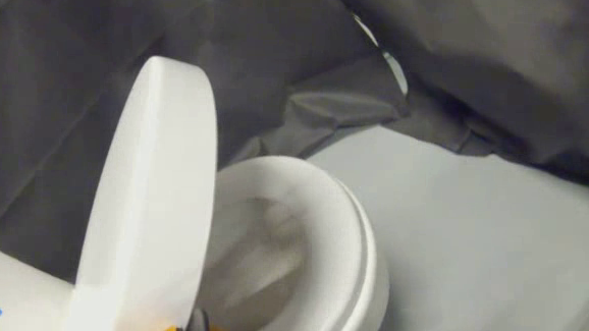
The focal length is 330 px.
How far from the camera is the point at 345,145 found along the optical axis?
36.81 inches

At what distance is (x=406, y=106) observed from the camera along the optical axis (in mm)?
880

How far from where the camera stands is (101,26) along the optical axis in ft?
2.13

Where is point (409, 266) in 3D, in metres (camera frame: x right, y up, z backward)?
(0.235, -0.208, -0.582)

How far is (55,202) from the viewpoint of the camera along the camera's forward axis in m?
0.81

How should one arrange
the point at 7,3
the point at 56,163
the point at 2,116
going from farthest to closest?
the point at 56,163
the point at 2,116
the point at 7,3

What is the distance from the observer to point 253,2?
733 mm

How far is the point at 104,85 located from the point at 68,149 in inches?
9.40

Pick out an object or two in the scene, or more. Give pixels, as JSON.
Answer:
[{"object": "toilet lid", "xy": [146, 215]}, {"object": "bowl", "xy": [263, 266]}, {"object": "white floor", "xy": [498, 235]}, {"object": "seat", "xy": [334, 276]}]

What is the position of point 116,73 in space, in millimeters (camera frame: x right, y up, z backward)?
(-440, 291, -737)

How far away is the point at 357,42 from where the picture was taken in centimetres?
79.0

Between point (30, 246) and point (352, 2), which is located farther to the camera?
point (30, 246)

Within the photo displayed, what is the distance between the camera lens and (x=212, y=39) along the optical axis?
2.644ft

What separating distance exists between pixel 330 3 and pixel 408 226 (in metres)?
0.56

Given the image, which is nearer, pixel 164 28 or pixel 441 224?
pixel 441 224

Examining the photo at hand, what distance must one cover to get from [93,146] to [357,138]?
75.1cm

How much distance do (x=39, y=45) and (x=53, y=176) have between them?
1.488ft

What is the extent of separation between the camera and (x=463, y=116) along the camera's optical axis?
71.3 cm
